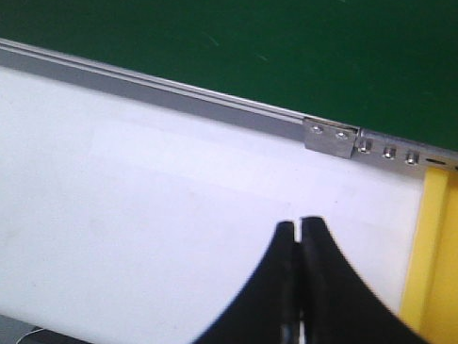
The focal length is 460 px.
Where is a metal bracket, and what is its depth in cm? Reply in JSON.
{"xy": [330, 138], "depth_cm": 29.3}
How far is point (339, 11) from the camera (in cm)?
29.5
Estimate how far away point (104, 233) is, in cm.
32.7
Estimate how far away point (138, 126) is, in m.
0.35
